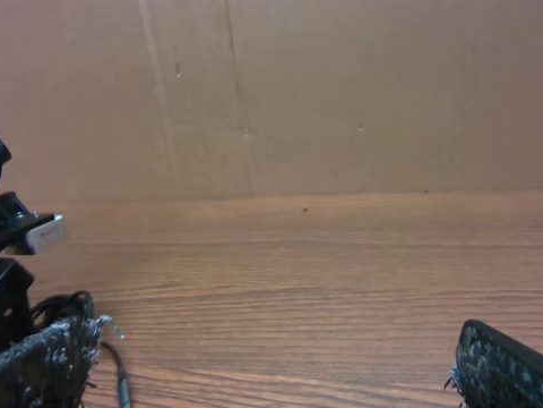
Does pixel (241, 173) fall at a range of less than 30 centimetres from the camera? no
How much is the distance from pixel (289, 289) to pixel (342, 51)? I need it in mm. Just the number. 355
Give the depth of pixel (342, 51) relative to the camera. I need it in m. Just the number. 0.537
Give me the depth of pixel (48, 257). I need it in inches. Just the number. 21.6
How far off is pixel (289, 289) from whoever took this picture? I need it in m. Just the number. 0.411
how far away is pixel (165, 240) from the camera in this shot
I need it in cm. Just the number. 55.2
